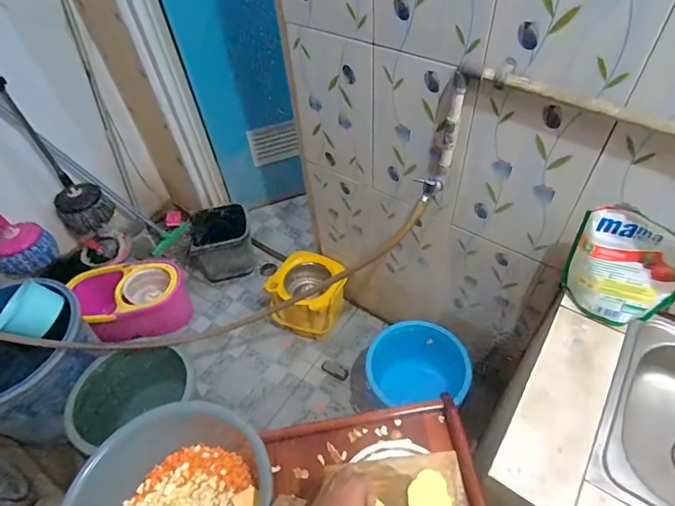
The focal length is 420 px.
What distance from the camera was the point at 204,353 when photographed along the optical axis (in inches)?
62.71

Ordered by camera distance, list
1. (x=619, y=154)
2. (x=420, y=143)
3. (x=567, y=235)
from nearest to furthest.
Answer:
(x=619, y=154) < (x=567, y=235) < (x=420, y=143)

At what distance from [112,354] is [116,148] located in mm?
1012

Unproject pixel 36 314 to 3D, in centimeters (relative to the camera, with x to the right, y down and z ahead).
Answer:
(-90.1, 18.6, 129.6)

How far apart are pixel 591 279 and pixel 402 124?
52.1 cm

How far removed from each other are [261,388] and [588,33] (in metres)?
1.357

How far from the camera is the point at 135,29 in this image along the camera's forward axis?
1.455 m

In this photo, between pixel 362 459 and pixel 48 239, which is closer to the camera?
pixel 362 459

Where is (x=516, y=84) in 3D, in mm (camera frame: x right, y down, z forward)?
(317, -298, 718)

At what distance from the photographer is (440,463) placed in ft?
1.901

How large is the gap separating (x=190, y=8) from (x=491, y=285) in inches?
55.14

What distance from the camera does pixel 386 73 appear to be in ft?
2.933

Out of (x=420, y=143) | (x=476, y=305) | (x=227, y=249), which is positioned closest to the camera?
(x=420, y=143)

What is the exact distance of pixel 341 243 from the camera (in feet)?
4.739

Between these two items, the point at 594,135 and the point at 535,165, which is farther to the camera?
the point at 535,165

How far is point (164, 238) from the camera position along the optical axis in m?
1.930

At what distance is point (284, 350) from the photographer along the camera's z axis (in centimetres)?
164.1

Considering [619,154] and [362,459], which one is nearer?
[362,459]

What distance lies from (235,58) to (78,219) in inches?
34.23

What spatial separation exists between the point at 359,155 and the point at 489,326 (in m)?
0.633

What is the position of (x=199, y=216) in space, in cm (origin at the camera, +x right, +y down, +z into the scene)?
(-60.1, -15.9, 185.8)

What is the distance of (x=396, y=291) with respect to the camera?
4.769 ft

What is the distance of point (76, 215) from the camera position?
1606 mm
